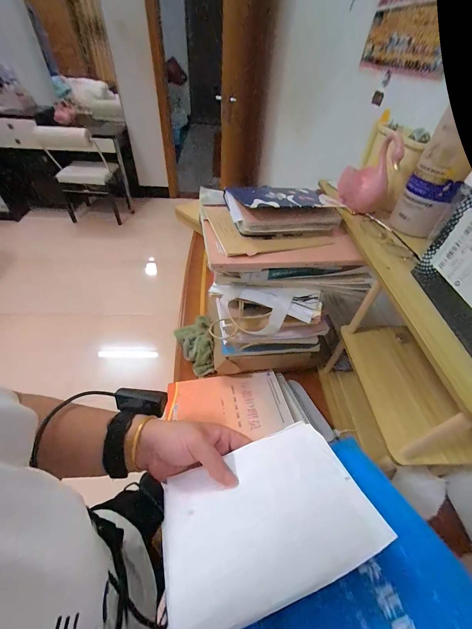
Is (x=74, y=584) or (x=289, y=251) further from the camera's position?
(x=289, y=251)

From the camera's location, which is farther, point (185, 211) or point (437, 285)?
point (185, 211)

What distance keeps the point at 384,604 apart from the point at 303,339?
35.0cm

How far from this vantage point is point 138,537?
0.376 meters

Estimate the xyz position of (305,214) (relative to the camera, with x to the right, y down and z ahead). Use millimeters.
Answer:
(123, -176, 447)

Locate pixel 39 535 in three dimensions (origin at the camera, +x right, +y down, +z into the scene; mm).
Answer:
(-143, 161, 185)

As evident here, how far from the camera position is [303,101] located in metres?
0.912

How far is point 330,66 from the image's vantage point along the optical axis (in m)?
0.844

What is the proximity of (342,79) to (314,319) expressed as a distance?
99.1 centimetres

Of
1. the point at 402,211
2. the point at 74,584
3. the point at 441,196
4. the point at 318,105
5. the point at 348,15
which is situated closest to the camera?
the point at 74,584

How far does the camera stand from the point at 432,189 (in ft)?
1.399

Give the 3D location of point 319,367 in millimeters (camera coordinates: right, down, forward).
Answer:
(192, 122, 585)

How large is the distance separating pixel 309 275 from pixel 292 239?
72mm

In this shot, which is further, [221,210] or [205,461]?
[221,210]

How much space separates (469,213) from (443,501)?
1.527 feet

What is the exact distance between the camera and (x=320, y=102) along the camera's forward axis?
91.6 centimetres

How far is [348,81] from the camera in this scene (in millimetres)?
901

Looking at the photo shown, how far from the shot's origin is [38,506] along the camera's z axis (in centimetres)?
19.9

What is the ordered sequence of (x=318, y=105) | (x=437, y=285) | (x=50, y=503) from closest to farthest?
1. (x=50, y=503)
2. (x=437, y=285)
3. (x=318, y=105)

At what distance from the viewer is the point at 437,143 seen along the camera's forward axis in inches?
15.74

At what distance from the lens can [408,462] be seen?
352mm

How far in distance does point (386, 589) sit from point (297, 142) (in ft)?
4.113

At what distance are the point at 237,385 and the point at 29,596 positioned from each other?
1.351ft
